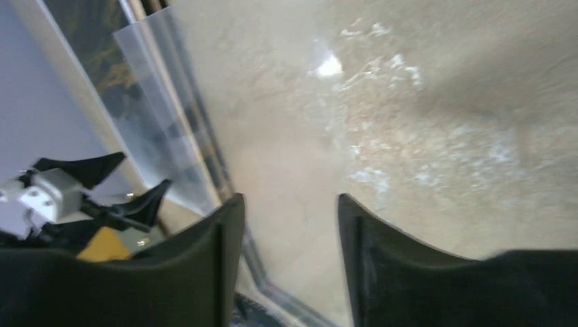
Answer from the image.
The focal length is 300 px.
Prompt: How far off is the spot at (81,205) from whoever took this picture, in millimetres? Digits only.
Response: 353

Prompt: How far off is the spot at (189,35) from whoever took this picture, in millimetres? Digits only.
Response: 254

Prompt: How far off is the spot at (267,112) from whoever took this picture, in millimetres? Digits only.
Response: 239

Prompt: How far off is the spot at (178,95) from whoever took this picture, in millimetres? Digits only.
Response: 320

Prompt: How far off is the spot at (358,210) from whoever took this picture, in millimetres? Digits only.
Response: 115

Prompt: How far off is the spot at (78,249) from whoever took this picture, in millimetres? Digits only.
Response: 383

